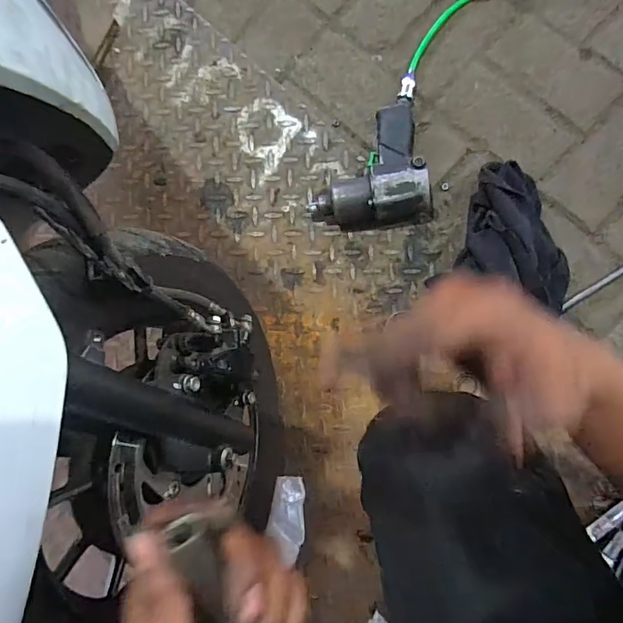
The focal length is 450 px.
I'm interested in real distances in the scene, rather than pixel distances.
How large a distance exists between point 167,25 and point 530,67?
0.599 meters

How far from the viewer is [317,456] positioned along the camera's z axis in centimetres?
68.8

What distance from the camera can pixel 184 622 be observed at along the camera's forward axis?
0.609 ft

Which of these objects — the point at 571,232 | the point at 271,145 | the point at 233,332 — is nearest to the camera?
the point at 233,332

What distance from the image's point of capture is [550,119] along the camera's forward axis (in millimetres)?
672

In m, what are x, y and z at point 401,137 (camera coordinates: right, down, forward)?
(0.135, -0.262, 0.672)

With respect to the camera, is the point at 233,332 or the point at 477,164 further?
the point at 477,164

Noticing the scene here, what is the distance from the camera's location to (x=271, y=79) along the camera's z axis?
0.733 m

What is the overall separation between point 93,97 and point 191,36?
16.23 inches

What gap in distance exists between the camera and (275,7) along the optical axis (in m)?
0.745

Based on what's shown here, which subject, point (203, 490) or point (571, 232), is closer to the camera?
point (203, 490)

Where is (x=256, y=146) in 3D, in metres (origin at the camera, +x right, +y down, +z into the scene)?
(-0.090, -0.269, 0.727)

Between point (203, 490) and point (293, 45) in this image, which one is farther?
point (293, 45)

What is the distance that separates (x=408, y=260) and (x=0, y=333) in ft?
1.857

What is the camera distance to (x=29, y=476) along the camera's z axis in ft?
0.765

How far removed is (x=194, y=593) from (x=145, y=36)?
0.861m

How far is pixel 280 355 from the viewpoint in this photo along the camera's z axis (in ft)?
2.265

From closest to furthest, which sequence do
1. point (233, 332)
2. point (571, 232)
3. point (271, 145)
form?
point (233, 332) < point (571, 232) < point (271, 145)

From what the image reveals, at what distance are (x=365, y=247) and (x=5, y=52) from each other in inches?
21.42

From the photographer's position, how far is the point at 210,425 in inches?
17.35

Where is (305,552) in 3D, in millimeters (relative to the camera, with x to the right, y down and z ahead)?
(-9, 362, 668)

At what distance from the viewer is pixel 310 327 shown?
69.9 centimetres

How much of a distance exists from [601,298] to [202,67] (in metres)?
0.728
